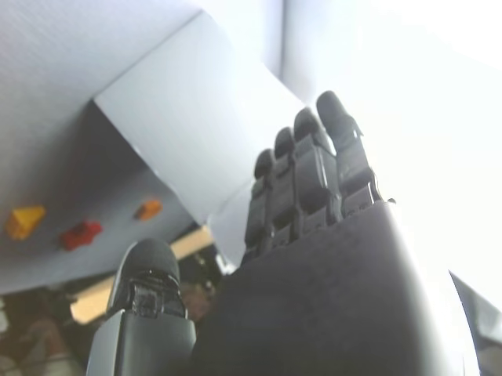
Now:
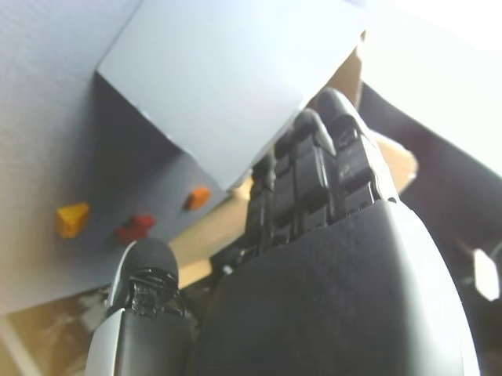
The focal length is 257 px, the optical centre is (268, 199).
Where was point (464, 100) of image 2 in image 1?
[384, 168]
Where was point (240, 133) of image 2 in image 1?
[217, 183]
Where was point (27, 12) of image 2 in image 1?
[48, 50]
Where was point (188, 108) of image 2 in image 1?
[176, 153]
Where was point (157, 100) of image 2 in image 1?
[149, 140]
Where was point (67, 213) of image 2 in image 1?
[23, 215]
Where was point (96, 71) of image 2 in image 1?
[92, 100]
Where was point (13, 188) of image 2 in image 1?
out of view
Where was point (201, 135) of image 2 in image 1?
[184, 178]
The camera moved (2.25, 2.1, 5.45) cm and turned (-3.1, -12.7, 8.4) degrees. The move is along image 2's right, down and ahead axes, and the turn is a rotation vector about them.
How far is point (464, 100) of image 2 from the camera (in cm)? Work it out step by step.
Match in image 1: (384, 168)
Lens distortion: small
Without the rotation = (384, 168) rotated by (3.1, 12.7, -8.4) degrees = (455, 125)
Shift in y = 125 − 100 = 25 px
Pixels from centre = 125 − 199 = -74 px
Depth = (focal length × move down − pixels from centre × move ahead) ÷ shift = (257 × 2.1 − (-74) × 5.45) ÷ 25 = (539.7 − (-403.3)) ÷ 25 = 943 ÷ 25 = 37.7 cm
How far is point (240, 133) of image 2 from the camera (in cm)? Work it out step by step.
Match in image 1: (217, 183)
Lens distortion: small
Without the rotation = (217, 183) rotated by (3.1, 12.7, -8.4) degrees = (272, 173)
Shift in y = 173 − 133 = 40 px
Pixels from centre = 173 − 199 = -26 px
Depth = (focal length × move down − pixels from centre × move ahead) ÷ shift = (257 × 2.1 − (-26) × 5.45) ÷ 40 = (539.7 − (-141.7)) ÷ 40 = 681.4 ÷ 40 = 17.0 cm
